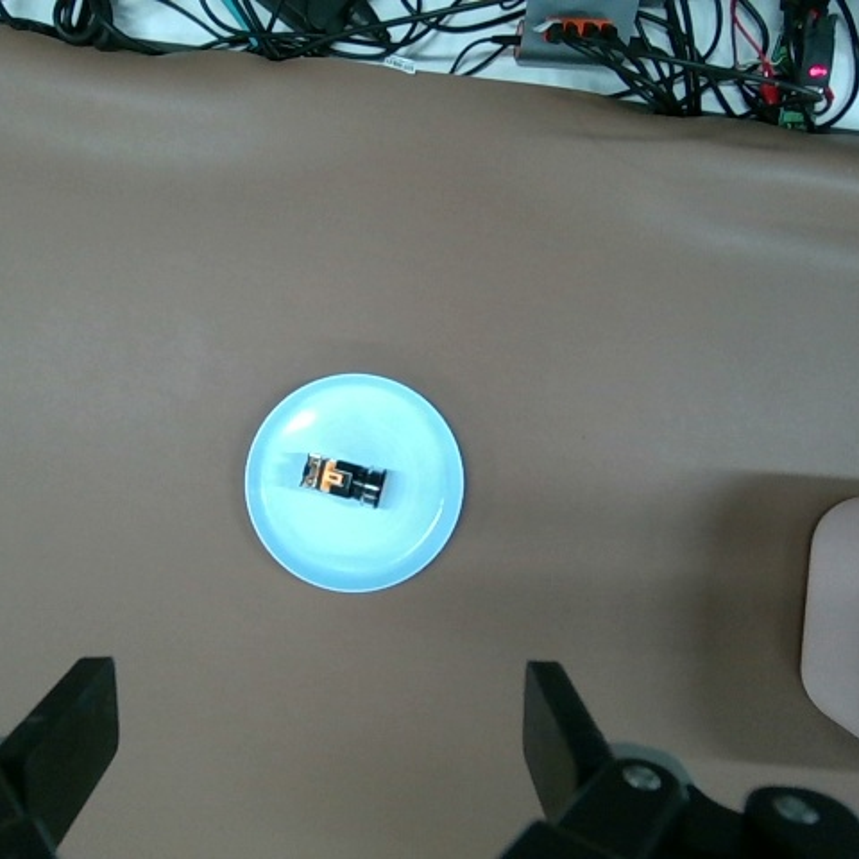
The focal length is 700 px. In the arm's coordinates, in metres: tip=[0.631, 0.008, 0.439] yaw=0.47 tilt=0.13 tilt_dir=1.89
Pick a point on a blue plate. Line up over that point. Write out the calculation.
Blue plate: at (348, 546)
Going straight down, the gripper lands at: (344, 527)
Offset right in the image ~ 0.003 m
Offset up in the image ~ -0.016 m
Image right, in the arm's axes = (cos(yaw), sin(yaw)) = (cos(0.47), sin(0.47)) = (0.892, 0.453)
Image up, in the arm's axes = (-sin(yaw), cos(yaw)) = (-0.453, 0.892)
Move = offset right * image right + offset up * image up = 0.003 * (0.892, 0.453) + (-0.016) * (-0.453, 0.892) = (0.010, -0.013) m
Target = tip + move = (0.631, 0.008) + (0.010, -0.013) = (0.641, -0.005) m
Distance to move = sqrt(0.010**2 + (-0.013)**2) = 0.016 m
Lined up to begin with (within 0.02 m)? 0.016 < 0.02, so yes
